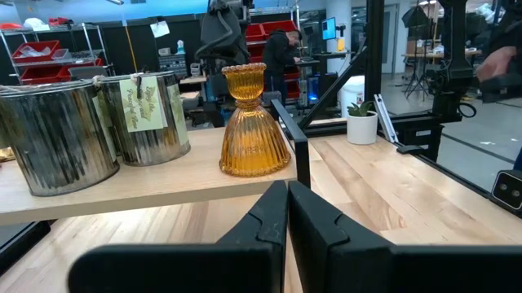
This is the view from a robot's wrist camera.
> Exceeds 18 centimeters in width: the small potted plant located at (x=361, y=121)?
No.
> Taking depth into account, what's the distance between the small potted plant located at (x=361, y=121) and the gold candlestick located at (x=254, y=151), in cm? Round it.
52 centimeters.
> What's the range from the camera to the gold candlestick located at (x=254, y=151), in cm? Round it.
22 centimeters.
> What's the physical length of the small potted plant located at (x=361, y=121), in cm? Round it.
11 centimeters.
